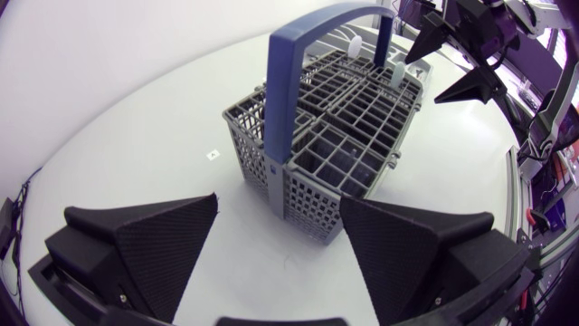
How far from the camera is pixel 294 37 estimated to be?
0.088 meters

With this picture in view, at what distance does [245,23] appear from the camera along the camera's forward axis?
1.969 ft

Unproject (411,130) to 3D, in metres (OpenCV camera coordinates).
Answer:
(0.251, -0.033, 0.339)

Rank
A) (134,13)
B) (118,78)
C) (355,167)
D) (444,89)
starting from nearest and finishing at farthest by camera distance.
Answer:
(355,167) → (134,13) → (118,78) → (444,89)

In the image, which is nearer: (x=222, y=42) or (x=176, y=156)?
(x=176, y=156)

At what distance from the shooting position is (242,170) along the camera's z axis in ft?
0.831

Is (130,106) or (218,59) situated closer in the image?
(130,106)

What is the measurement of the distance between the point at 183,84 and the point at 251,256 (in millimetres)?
423

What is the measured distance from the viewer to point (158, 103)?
1.319ft

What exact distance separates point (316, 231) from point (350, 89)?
157 millimetres

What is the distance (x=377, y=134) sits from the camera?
0.542 ft

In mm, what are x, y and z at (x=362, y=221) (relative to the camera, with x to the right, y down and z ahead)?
(33, 30, 75)

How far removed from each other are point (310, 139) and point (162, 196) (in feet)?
0.747

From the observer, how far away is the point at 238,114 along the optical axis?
0.189 m

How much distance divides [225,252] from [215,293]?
5.3cm

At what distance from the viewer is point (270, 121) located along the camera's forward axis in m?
0.133

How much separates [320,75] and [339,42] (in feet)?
1.218

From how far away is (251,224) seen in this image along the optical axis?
0.772 feet

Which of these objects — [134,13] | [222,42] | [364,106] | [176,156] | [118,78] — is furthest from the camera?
[222,42]

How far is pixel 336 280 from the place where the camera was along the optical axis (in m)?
0.188

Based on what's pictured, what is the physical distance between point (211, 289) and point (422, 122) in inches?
18.23

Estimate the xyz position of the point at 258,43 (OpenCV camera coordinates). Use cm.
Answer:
(-7.4, -33.6, 60.2)

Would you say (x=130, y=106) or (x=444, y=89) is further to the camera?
(x=444, y=89)
